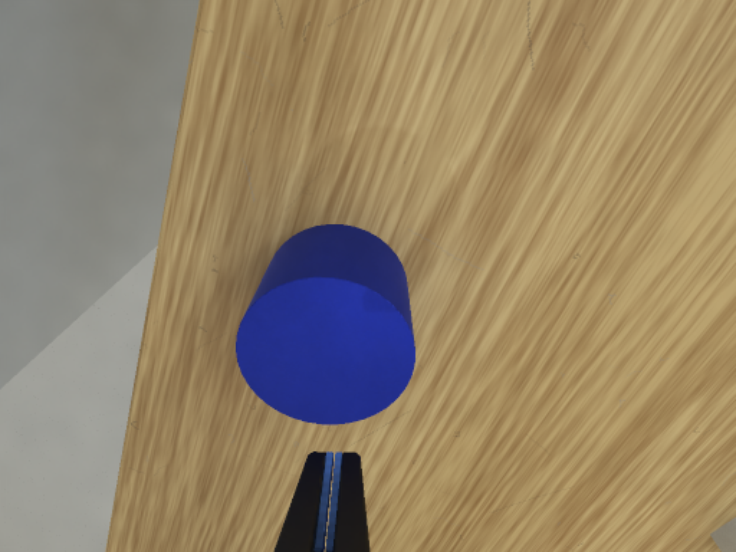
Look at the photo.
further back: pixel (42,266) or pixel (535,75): pixel (42,266)
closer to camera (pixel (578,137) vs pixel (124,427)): pixel (578,137)
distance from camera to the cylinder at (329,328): 6.1 in
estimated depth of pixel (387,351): 6.2 in
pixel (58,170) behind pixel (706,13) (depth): 9.4 in
